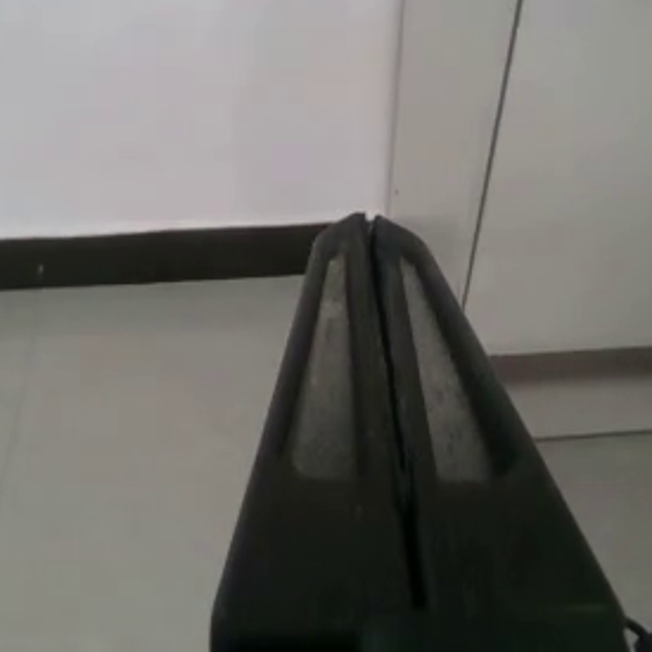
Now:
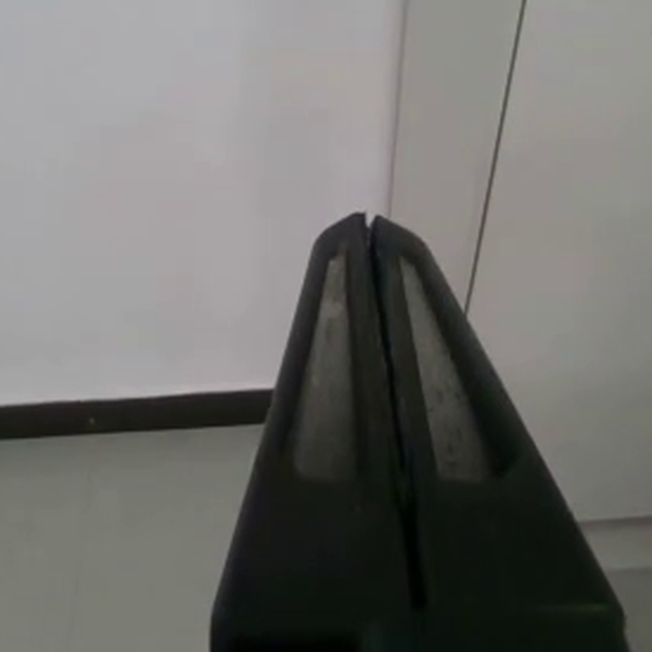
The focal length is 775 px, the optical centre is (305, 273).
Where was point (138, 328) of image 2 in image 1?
[92, 132]
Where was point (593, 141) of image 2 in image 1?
out of view
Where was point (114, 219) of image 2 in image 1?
out of view
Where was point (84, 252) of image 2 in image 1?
[18, 10]
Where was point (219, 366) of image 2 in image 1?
[193, 192]
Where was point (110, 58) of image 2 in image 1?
out of view
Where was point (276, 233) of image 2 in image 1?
out of view
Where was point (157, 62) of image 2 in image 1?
out of view
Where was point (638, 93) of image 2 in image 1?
out of view
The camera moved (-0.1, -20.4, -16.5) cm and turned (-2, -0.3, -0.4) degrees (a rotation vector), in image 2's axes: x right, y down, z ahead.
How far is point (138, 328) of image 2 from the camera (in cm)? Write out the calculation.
Same point in image 1: (92, 132)
Lens distortion: small
Without the rotation = (92, 132) rotated by (2, 0.3, 0.4) degrees = (96, 103)
Disparity in y = 103 - 328 = -225 px
Pixels from centre = 103 - 273 = -170 px
Depth = (focal length * move down - pixels from centre * move ahead) / disparity = (775 * (-20.4) - (-170) * (-16.5)) / (-225) = (-15810 - 2805) / (-225) = -18615 / (-225) = 82.7 cm
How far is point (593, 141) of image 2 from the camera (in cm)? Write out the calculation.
Same point in image 1: out of view, so can't triangulate
Depth by eye: about 43.1 cm
